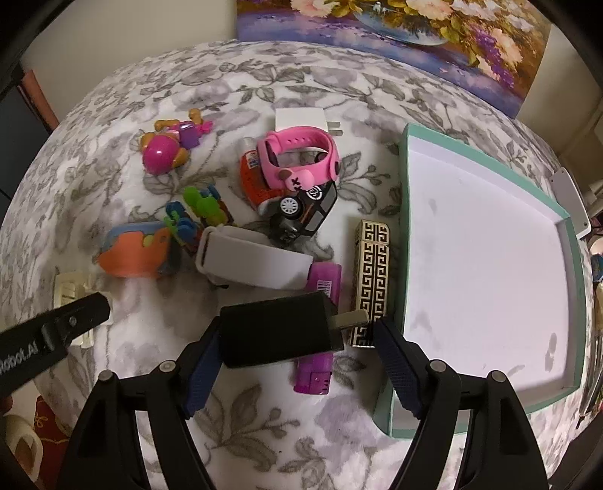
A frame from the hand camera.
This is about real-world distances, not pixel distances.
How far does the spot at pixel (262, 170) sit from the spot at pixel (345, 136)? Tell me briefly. Approximately 10.7 centimetres.
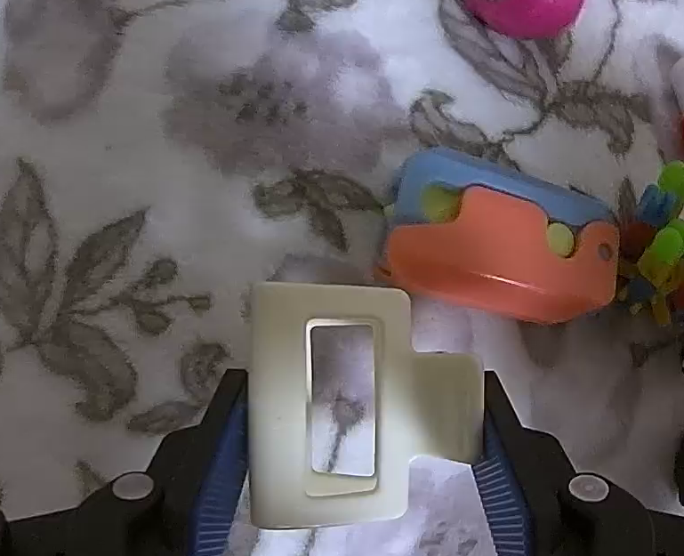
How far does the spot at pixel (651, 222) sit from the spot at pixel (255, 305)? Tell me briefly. Approximately 11.3 centimetres.
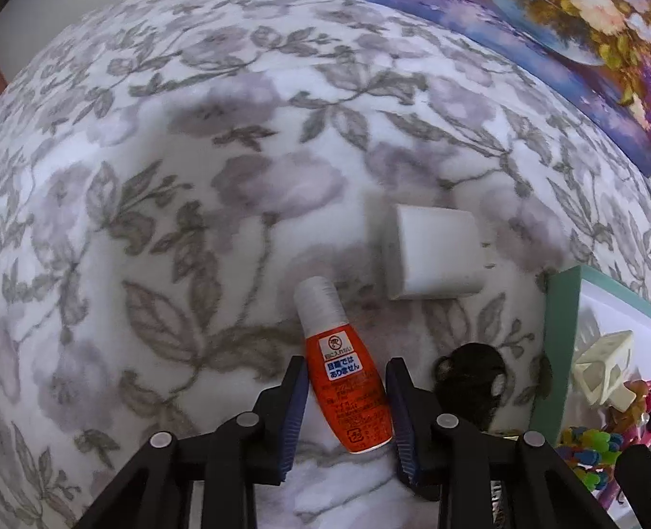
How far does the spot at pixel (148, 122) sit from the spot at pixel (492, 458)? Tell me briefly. Approximately 24.2 centimetres.
